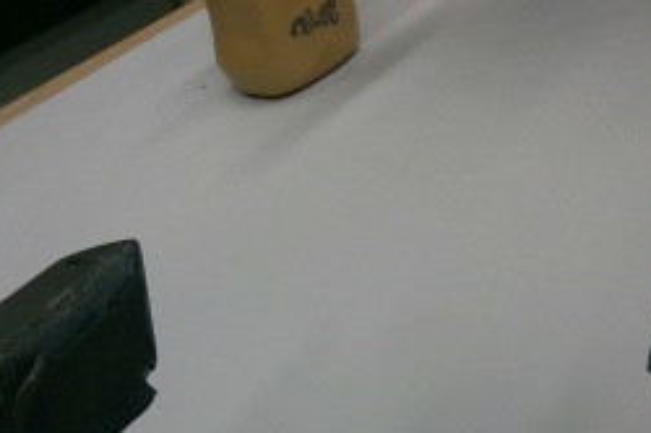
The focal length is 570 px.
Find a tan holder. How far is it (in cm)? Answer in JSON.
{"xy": [282, 19], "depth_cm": 28.7}
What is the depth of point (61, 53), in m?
1.528
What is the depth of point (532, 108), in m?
0.256
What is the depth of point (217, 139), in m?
0.300
